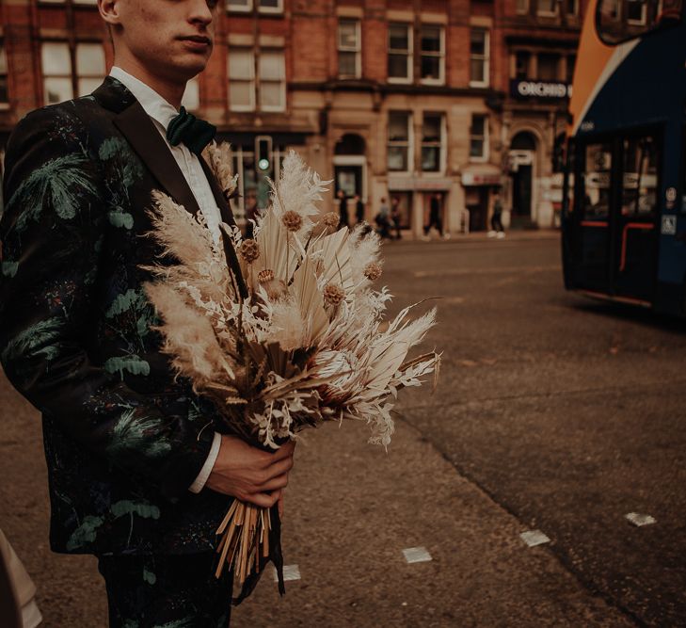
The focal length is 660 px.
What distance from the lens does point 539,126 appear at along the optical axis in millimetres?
30672

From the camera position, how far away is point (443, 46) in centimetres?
2928

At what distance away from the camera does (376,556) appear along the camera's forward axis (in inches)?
121

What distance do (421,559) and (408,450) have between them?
1299mm

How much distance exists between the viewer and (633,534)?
10.5ft

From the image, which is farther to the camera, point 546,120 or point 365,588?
point 546,120

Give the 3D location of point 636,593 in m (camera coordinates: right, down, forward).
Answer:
(1.21, 1.15, 2.72)

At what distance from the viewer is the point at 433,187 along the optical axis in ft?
95.1

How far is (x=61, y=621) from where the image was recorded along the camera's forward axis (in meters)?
2.63

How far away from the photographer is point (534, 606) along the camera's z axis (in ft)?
8.74

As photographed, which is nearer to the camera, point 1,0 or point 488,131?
point 1,0

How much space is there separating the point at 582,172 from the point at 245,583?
921 cm

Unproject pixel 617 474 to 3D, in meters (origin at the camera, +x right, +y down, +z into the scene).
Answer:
(1.63, 0.95, 3.91)

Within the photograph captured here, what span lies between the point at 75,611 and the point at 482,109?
2995 centimetres

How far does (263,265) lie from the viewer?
4.28 feet

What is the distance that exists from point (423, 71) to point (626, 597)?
29.2 m

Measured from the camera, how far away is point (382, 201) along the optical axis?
86.9 feet

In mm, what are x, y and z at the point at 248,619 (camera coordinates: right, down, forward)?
(-377, 1226, 2648)

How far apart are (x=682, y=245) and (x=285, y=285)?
758 cm

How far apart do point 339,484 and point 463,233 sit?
26732mm

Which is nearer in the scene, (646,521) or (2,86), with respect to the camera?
(646,521)

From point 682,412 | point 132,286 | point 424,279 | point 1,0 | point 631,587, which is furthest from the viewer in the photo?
point 1,0

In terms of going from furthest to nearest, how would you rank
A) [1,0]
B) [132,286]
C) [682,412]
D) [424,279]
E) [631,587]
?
[1,0]
[424,279]
[682,412]
[631,587]
[132,286]
